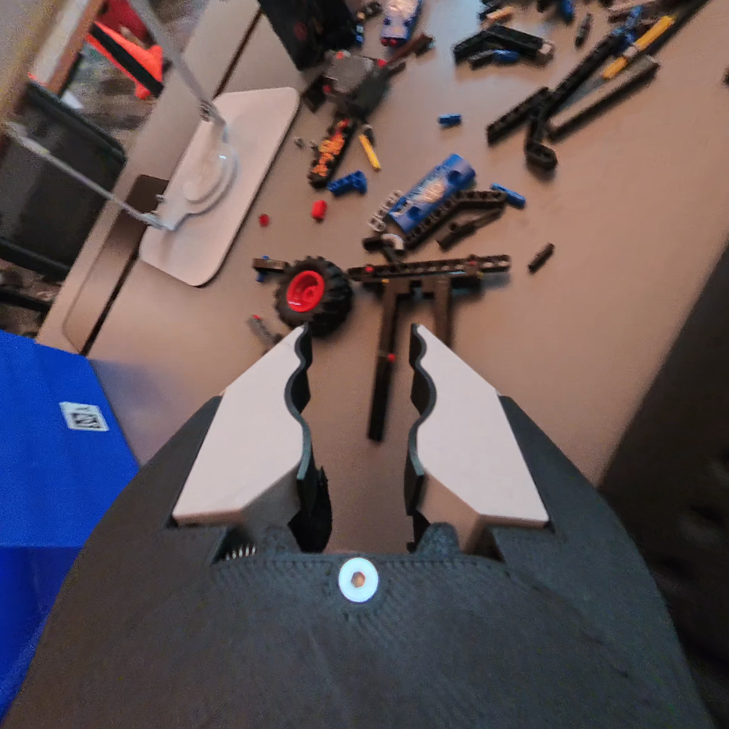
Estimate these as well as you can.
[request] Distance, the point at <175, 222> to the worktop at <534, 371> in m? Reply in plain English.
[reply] From the point at <175, 222> to the worktop at <534, 371> it is 0.391 m.
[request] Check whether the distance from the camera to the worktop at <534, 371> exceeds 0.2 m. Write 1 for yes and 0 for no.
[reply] 0
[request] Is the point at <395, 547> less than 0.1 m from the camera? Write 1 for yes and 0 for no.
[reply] 0
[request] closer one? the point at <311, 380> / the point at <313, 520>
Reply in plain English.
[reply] Looking at the point at <311, 380> and the point at <313, 520>, the camera sits closer to the point at <313, 520>.
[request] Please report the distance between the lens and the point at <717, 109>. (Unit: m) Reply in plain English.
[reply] From the lens, the point at <717, 109> is about 0.155 m away.
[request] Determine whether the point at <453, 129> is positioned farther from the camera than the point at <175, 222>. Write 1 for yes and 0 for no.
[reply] 0
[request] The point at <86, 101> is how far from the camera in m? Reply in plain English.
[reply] The distance between the camera and the point at <86, 101> comes out to 3.001 m.
